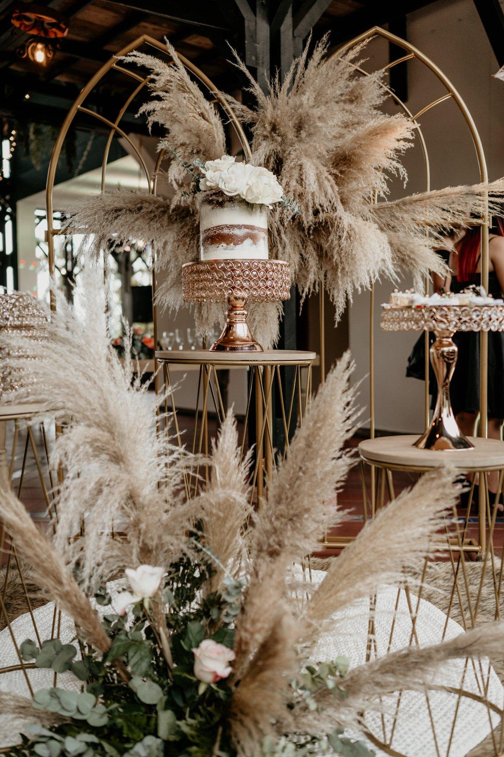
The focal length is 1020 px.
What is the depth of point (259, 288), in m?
2.517
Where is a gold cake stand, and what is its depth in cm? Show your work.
Pixel: (236, 294)
Opposite edges: (183, 297), (290, 289)
Apparent span = √((290 − 183)² + (297 − 289)²) = 107 px
Real span ≈ 26.6 cm
Depth = focal length × real span / apparent span = 1020 × 26.6 / 107 = 253.6 cm
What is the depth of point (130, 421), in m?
1.469
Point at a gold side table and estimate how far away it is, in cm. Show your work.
Pixel: (257, 387)
Opposite edges: (165, 404), (310, 397)
Apparent span = √((310 − 165)² + (404 − 397)²) = 145 px
Real span ≈ 36.9 cm
Depth = focal length × real span / apparent span = 1020 × 36.9 / 145 = 259.6 cm
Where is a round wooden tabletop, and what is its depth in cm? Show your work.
Pixel: (237, 357)
Opposite edges: (156, 356), (315, 357)
Apparent span = √((315 − 156)² + (357 − 356)²) = 159 px
Real span ≈ 38.0 cm
Depth = focal length × real span / apparent span = 1020 × 38.0 / 159 = 243.8 cm
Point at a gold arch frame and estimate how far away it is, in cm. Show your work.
Pixel: (483, 223)
Opposite edges: (407, 41), (483, 541)
Apparent span = √((483 − 407)² + (541 − 41)²) = 506 px
Real span ≈ 148.3 cm
Depth = focal length × real span / apparent span = 1020 × 148.3 / 506 = 298.9 cm
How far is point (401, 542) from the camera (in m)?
1.443
